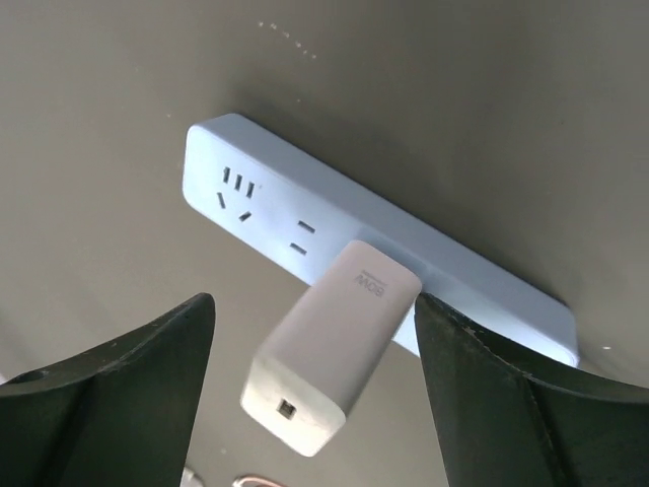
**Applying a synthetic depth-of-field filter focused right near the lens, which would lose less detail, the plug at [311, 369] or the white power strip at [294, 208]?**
The plug

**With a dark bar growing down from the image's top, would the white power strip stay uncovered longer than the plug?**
No

